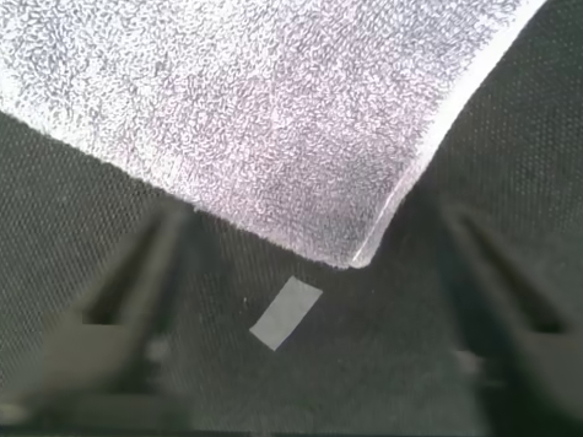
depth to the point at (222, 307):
5.6 inches
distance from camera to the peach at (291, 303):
Not in this picture
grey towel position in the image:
(279, 133)
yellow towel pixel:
Not visible
